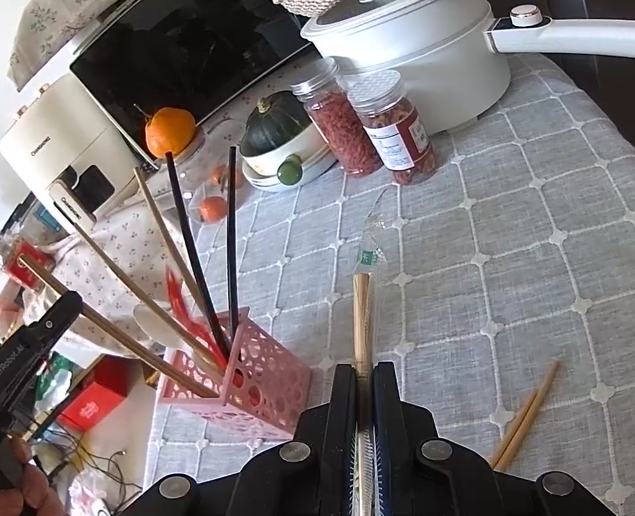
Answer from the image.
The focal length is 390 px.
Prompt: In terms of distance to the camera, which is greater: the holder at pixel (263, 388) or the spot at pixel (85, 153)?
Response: the spot at pixel (85, 153)

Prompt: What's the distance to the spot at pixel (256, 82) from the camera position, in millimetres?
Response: 618mm

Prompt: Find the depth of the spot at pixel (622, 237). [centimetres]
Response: 24cm

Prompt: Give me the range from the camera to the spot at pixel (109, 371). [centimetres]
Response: 102cm

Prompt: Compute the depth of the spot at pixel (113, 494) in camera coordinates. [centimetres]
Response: 81cm

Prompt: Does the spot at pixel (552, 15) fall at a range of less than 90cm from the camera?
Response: yes

